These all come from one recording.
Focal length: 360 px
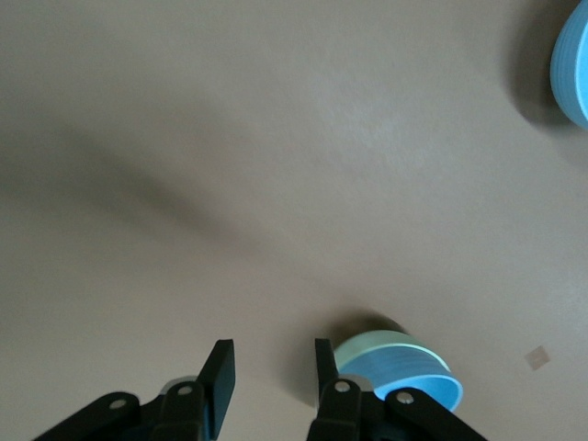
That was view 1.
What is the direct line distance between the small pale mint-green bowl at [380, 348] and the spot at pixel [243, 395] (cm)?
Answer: 16.6
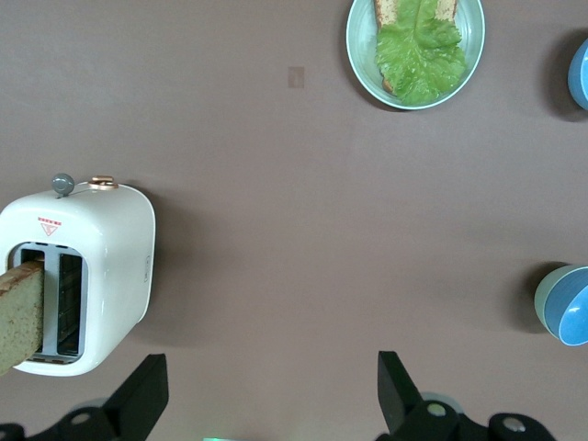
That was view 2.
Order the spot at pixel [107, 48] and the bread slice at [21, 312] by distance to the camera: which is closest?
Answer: bread slice at [21, 312]
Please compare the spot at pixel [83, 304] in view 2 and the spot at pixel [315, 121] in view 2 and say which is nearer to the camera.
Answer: spot at pixel [83, 304] in view 2
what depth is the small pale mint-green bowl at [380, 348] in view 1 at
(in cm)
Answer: 31.8
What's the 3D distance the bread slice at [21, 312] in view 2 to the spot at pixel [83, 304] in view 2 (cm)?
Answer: 5.9
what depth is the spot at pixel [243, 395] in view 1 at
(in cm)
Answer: 38.5
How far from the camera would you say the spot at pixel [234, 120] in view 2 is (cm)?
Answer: 53.1
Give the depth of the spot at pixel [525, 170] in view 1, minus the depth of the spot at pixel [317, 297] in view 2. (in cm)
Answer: -26.3
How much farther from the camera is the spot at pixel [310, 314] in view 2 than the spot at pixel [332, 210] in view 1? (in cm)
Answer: 27.8
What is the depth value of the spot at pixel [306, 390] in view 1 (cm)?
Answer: 39.2
